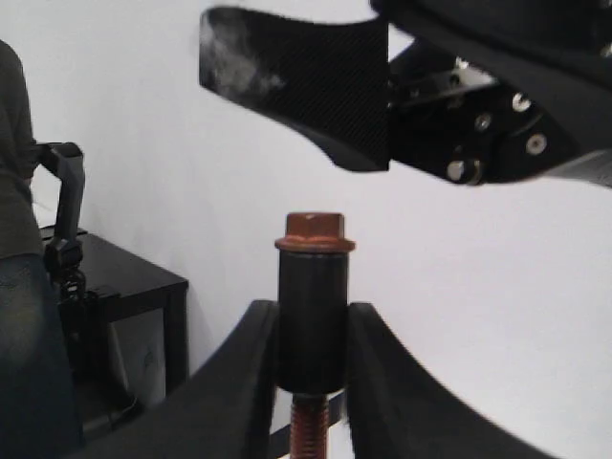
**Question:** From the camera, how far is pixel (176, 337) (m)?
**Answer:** Looks like 1.518 m.

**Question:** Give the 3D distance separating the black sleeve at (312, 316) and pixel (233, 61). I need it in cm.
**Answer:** My estimate is 7.0 cm.

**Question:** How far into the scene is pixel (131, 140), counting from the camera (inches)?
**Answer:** Depth: 61.5 in.

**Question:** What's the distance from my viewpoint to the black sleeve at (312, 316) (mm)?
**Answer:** Roughly 108 mm from the viewpoint.

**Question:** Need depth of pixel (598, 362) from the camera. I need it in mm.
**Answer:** Depth: 671 mm.

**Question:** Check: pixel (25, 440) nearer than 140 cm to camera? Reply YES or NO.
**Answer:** YES

